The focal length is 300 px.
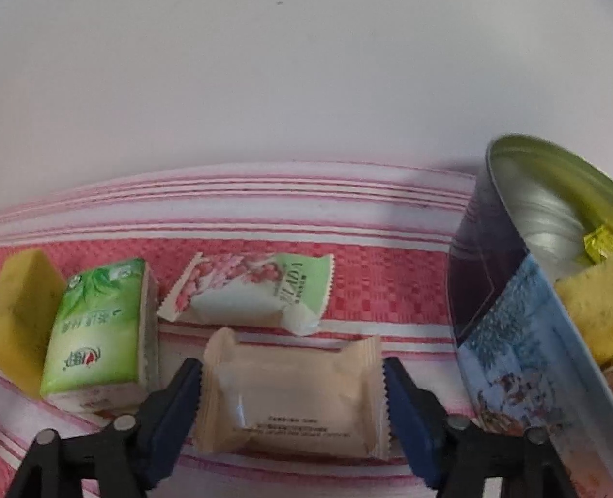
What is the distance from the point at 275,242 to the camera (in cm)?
23.4

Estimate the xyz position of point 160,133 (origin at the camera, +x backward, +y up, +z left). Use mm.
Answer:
(-243, 114, 136)

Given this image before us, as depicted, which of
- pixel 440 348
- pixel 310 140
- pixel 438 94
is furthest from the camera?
pixel 310 140

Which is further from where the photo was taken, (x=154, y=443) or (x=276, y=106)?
(x=276, y=106)

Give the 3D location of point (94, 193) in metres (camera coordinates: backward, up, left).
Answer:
(-0.290, 0.077, 0.255)

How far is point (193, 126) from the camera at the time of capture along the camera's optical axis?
0.787 ft

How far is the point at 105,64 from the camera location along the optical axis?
0.604 feet

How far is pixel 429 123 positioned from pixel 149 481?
0.284 m

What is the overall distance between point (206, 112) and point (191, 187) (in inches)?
3.17

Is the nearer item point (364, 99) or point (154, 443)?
point (154, 443)

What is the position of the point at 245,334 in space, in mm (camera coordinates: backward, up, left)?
(-171, -51, 36)

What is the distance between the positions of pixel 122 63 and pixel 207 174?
143mm

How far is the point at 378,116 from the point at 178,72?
171 mm

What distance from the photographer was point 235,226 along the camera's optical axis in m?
0.248

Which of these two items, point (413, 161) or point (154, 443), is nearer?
point (154, 443)

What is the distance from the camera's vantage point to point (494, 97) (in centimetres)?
19.4

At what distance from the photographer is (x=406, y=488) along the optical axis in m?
0.113

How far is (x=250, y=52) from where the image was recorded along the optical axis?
19.3 cm

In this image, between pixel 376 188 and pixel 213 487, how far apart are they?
26.5cm

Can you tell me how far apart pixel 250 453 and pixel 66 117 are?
351 mm

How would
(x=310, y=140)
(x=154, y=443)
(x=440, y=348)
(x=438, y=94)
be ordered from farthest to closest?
(x=310, y=140) → (x=438, y=94) → (x=440, y=348) → (x=154, y=443)

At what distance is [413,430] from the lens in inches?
3.06

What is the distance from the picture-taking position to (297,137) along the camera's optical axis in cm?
24.8
